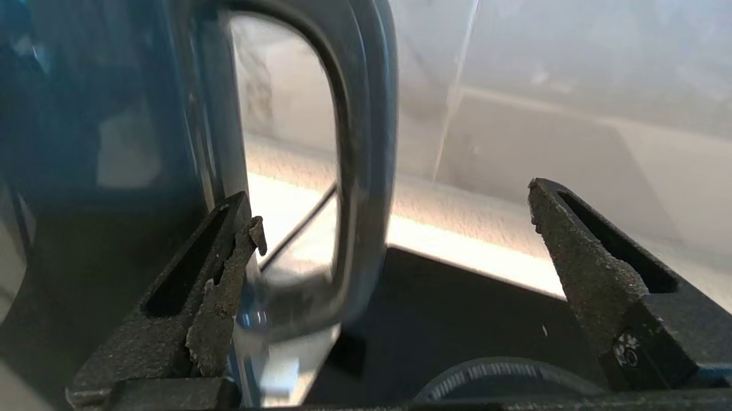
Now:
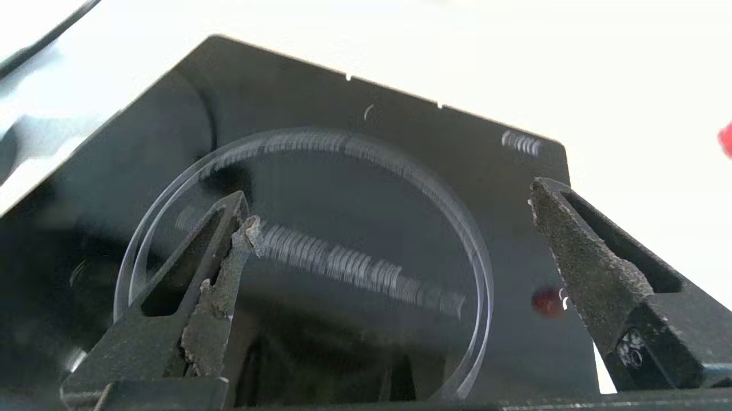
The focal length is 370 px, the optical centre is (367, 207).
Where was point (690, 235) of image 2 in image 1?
out of view
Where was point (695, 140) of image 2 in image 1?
out of view
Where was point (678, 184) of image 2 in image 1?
out of view
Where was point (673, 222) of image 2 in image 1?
out of view
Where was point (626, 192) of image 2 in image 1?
out of view
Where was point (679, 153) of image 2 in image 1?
out of view
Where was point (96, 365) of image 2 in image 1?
on the gripper
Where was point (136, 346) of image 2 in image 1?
on the gripper
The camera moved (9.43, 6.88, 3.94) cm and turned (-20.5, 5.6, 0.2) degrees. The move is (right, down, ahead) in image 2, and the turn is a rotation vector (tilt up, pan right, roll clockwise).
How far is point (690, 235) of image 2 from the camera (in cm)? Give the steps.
Match in image 1: out of view, so can't triangulate
Depth by eye: about 24.4 cm
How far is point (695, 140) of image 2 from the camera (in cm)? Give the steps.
Match in image 1: out of view, so can't triangulate
Depth by eye: about 29.1 cm
